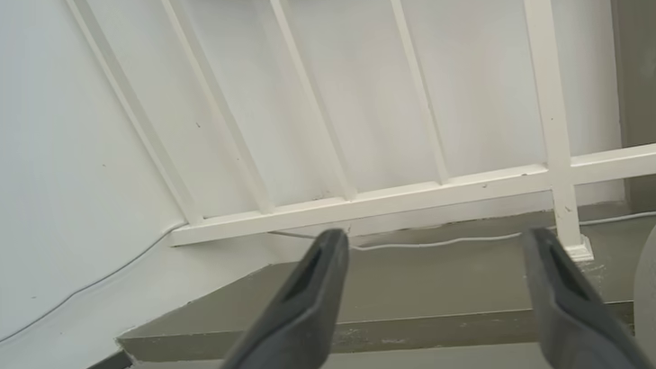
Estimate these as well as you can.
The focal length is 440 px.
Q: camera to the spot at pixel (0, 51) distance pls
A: around 91.0 centimeters
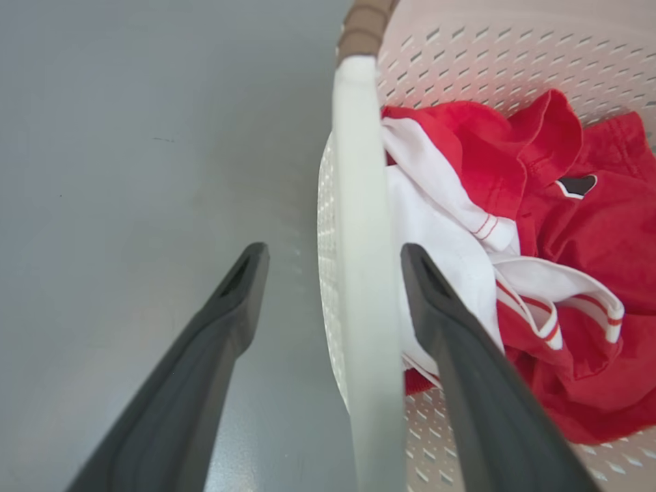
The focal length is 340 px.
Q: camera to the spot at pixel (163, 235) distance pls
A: around 20.4 centimeters
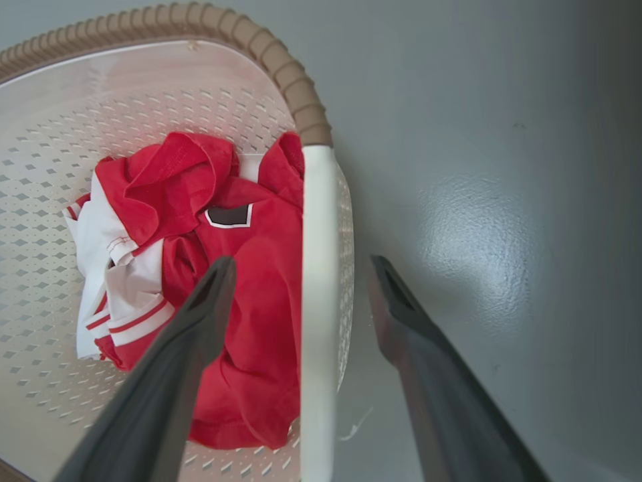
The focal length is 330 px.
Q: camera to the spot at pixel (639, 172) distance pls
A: around 19.0 centimeters
